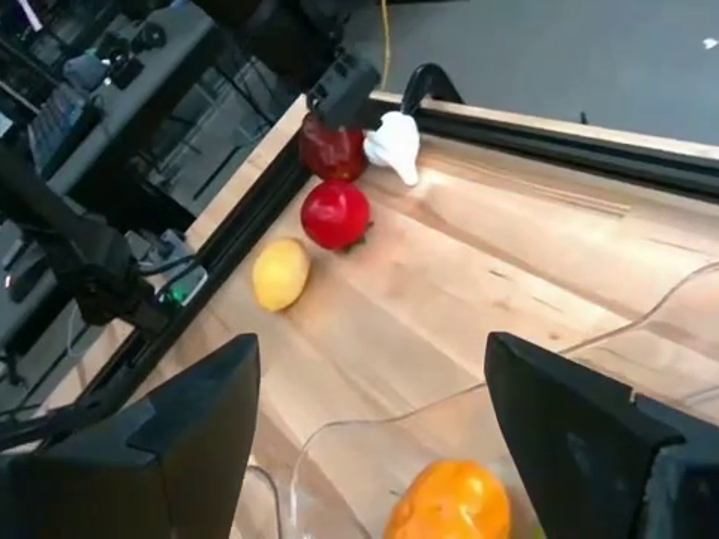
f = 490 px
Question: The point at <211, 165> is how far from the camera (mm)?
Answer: around 2991 millimetres

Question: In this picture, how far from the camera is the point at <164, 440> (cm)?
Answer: around 6.0 centimetres

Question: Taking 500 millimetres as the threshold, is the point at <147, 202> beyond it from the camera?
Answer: yep

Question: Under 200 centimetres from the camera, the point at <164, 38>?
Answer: yep

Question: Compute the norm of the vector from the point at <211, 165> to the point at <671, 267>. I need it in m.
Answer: around 2.966 metres

